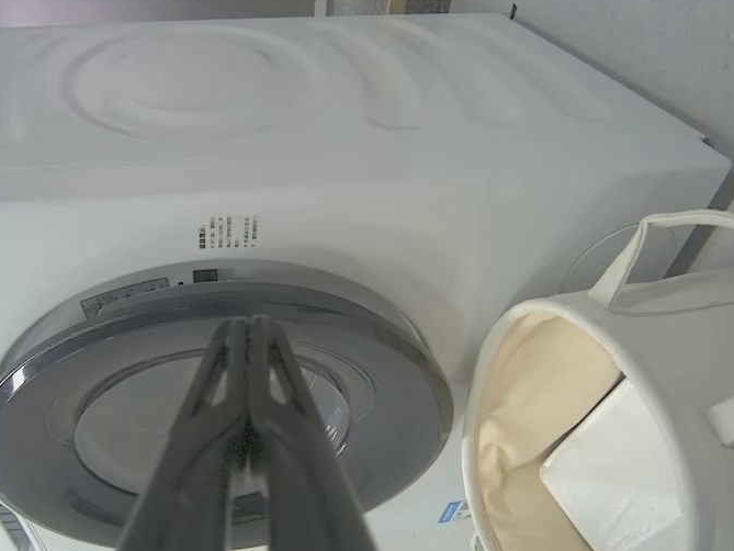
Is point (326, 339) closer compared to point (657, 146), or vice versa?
point (326, 339)

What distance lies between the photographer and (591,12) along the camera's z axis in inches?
27.26

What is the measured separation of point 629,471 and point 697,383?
20.4 cm

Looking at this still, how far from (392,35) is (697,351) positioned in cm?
49.4

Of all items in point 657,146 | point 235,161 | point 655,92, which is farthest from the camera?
point 655,92

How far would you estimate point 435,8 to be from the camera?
3.180ft

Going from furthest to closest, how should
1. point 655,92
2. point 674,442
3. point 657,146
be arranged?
1. point 655,92
2. point 657,146
3. point 674,442

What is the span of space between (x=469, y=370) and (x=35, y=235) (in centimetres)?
44.5

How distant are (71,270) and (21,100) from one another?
202 millimetres

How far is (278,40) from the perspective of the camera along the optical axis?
649 mm

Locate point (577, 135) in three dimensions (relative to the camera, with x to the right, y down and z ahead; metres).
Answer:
(0.184, -0.125, 0.524)

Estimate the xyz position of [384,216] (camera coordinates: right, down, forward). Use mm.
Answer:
(12, -47, 444)

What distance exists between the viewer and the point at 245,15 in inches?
46.71

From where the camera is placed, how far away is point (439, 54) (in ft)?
2.175

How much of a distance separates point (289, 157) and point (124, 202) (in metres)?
0.138

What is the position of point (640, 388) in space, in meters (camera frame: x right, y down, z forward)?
(0.166, 0.069, 0.378)

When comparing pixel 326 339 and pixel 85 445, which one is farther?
pixel 85 445

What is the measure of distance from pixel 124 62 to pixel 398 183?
1.177 feet

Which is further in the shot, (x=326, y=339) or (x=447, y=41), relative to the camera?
(x=447, y=41)

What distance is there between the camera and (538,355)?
1.853 feet

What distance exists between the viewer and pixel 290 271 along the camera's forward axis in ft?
1.474

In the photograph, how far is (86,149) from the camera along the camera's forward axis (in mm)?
404

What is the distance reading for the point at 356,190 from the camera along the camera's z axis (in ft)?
1.383
